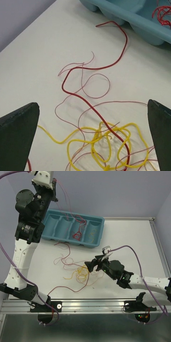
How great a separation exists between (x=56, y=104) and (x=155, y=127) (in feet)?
1.03

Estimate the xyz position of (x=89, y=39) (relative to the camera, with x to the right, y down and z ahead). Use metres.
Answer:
(0.012, -0.123, 0.499)

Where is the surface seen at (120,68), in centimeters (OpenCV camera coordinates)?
(7.6, -3.8, 40.7)

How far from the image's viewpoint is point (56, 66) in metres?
0.49

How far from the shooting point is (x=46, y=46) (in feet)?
1.82

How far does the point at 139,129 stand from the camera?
0.32 metres

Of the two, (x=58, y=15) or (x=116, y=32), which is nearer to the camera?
(x=116, y=32)

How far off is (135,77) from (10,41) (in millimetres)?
485

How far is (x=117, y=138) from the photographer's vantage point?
324mm

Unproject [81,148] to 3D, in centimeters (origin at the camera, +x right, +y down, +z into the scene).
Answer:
(-0.6, 11.2, 34.1)

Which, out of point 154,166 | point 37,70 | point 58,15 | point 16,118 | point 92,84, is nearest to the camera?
point 16,118

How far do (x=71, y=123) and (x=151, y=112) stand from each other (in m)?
0.26

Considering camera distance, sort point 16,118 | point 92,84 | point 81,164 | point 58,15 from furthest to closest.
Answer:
point 58,15 > point 92,84 > point 81,164 > point 16,118

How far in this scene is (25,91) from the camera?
480 millimetres

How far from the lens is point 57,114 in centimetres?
40.4

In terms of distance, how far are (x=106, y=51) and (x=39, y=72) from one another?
183 millimetres

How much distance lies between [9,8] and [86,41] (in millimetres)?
310

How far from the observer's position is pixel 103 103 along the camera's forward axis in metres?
0.38

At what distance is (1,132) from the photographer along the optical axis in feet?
0.31

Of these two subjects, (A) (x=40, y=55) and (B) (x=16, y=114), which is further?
(A) (x=40, y=55)

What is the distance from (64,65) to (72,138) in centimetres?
19.4

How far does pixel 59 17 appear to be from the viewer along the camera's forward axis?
24.39 inches
